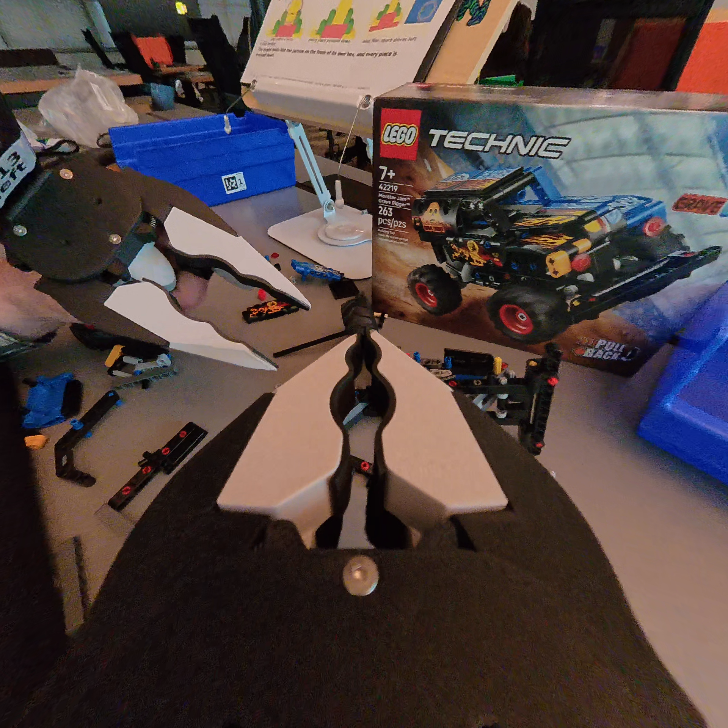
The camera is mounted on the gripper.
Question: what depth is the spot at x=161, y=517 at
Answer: 6.1 cm

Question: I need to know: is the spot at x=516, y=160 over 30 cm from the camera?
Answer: no

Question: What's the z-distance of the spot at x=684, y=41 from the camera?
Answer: 76.2 cm

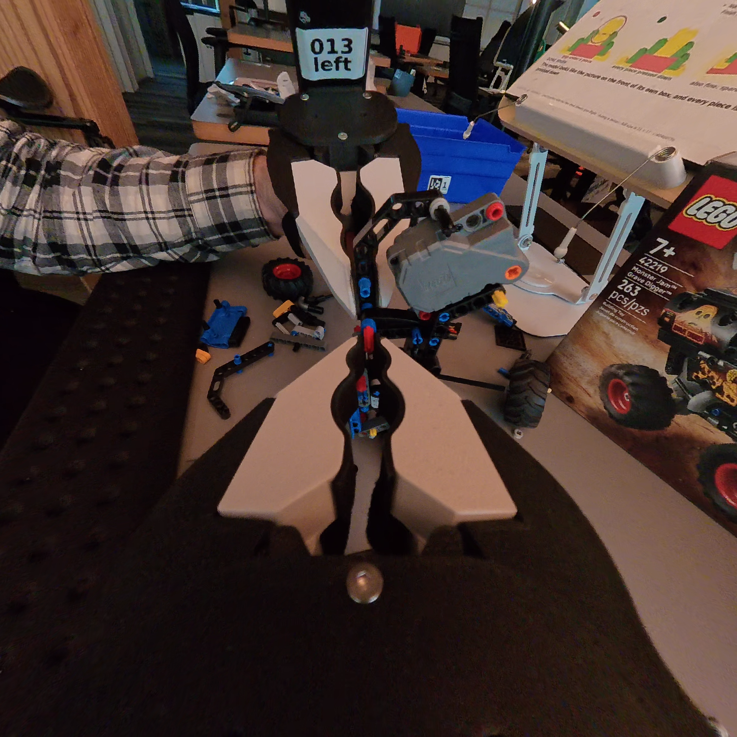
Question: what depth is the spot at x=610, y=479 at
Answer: 24.5 cm

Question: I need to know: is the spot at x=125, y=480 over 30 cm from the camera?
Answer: no

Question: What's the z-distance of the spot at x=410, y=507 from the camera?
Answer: 7.0 cm

